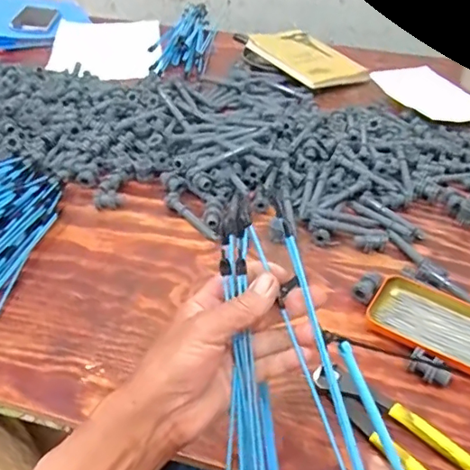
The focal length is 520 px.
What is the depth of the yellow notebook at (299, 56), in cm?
97.3
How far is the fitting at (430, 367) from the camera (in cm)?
47.7
